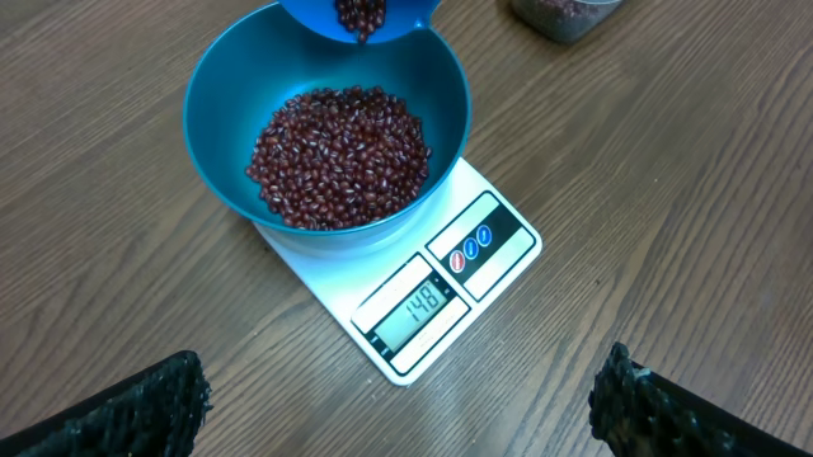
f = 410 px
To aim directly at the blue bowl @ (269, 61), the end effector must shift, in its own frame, up.
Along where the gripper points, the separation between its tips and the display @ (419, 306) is 16.5 cm.
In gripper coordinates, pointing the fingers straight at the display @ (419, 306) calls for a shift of 0.8 cm right and 10.3 cm down.
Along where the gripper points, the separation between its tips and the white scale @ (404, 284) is 17.4 cm.
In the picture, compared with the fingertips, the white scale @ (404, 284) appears higher.
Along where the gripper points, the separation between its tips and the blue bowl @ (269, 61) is 23.7 cm.
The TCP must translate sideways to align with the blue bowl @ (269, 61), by 9.6 cm left.
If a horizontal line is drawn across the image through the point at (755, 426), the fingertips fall above it.
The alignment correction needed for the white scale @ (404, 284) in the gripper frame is 0.2 cm left and 9.1 cm down.
